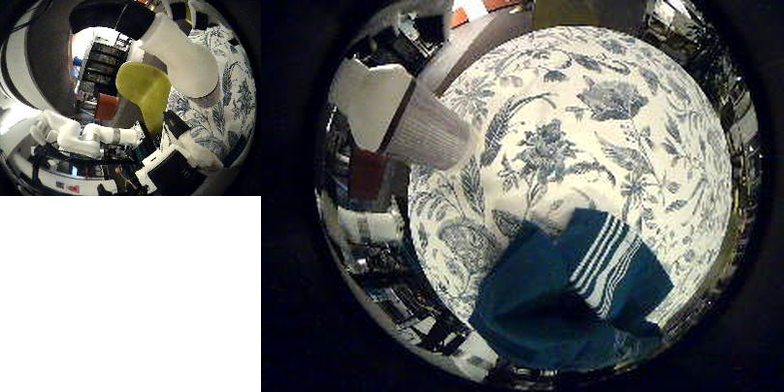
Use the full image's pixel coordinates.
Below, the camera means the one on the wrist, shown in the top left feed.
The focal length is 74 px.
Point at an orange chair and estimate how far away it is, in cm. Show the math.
Position in the image: (108, 107)
Edges: (104, 119), (109, 95)
Size in pixels = √((109 − 104)² + (119 − 95)²) = 25 px
True size ≈ 98.8 cm
Distance = focal length × true size ÷ size in pixels = 74 × 98.8 ÷ 25 = 292.4 cm
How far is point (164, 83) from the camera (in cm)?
66.2
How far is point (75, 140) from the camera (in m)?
0.254
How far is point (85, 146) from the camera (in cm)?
26.6
